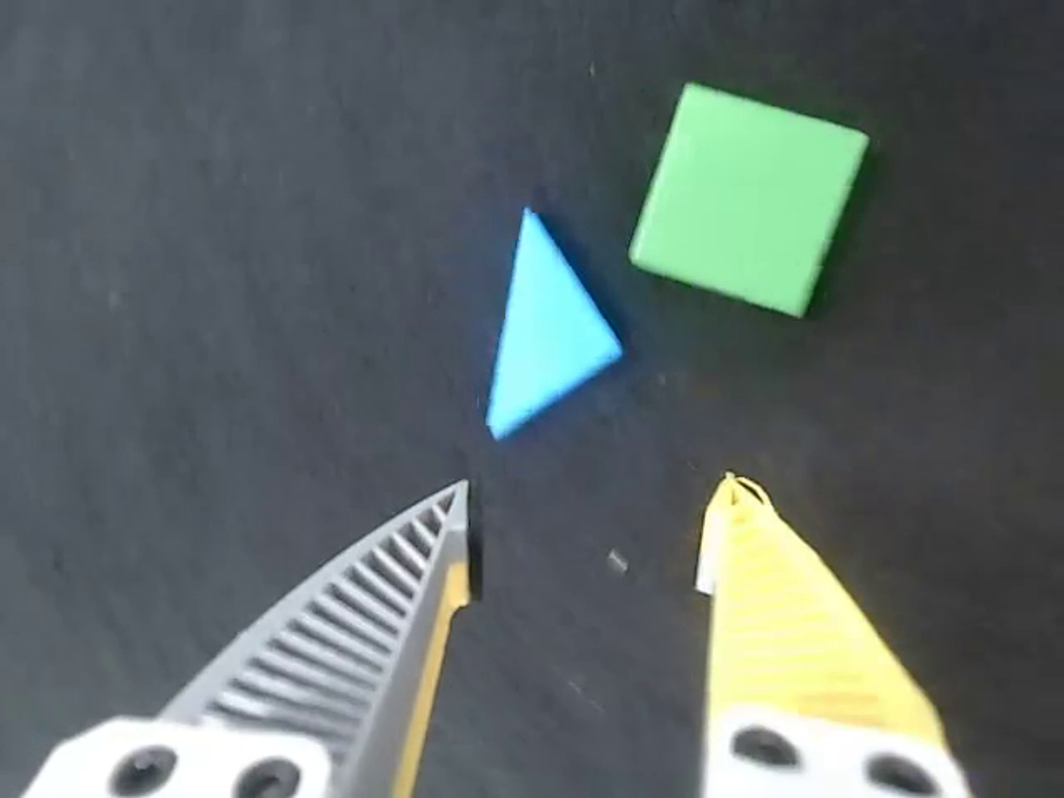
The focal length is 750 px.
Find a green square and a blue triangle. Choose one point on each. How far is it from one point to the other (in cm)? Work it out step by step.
Green square: at (752, 183), depth ≈ 14.0 cm
Blue triangle: at (556, 341), depth ≈ 15.5 cm
Gap in the image plane ≈ 4.5 cm
Depth gap = 15.5 - 14.0 = 1.5 cm
Straight-line distance = √(gap in the image plane² + depth gap²) = √(4.5² + 1.5²) = 4.7 cm
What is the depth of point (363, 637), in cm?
9.3
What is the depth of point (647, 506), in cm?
16.6
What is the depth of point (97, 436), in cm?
19.4
